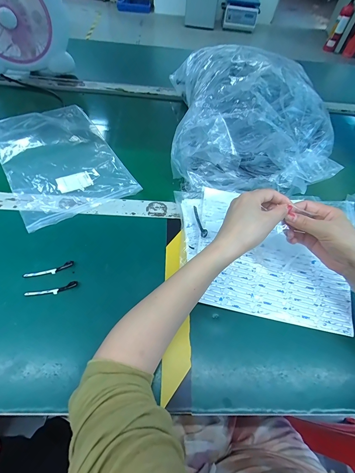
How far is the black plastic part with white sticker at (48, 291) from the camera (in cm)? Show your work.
Opposite edges: (24, 296), (78, 284)
Real size: about 8.3 cm
Size in the image = sqrt((78 - 24)^2 + (296 - 284)^2) = 55 px
Focal length: about 250 px
Distance = focal length * real size / size in the image = 250 * 8.3 / 55 = 37.7 cm
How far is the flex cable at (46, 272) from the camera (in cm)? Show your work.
Opposite edges: (24, 278), (74, 263)
Real size: about 8.1 cm
Size in the image = sqrt((74 - 24)^2 + (278 - 263)^2) = 52 px
Distance = focal length * real size / size in the image = 250 * 8.1 / 52 = 38.9 cm
